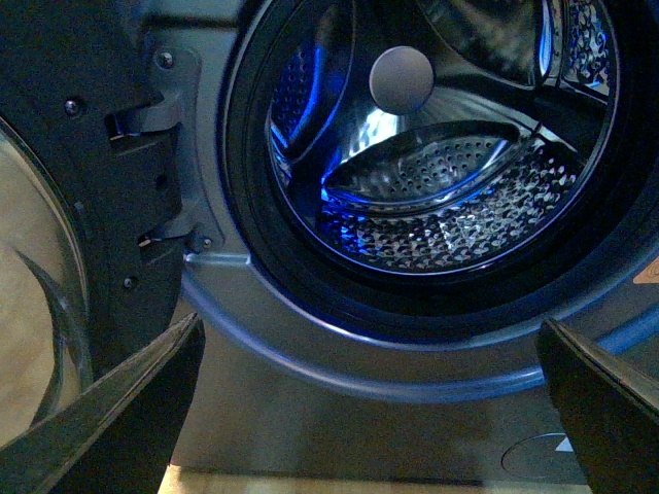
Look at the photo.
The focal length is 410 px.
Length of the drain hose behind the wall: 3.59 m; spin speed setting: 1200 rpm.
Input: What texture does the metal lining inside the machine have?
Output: Dimpled, with small holes
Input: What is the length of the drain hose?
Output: The drain hose is 3.59 m long.
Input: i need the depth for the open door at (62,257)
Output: roughly 223mm
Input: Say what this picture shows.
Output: It shows the front of a washing machine with its round door open and the empty metal drum visible inside.
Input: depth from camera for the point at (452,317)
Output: roughly 409mm
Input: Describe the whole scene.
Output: A dark grey front-loading washing machine stands with its door swung open to the left, showing a shiny metal drum lit with a blue glow. Two gripper fingers reach in from the lower left and lower right corners. A strip of light-coloured floor shows at the bottom edge.
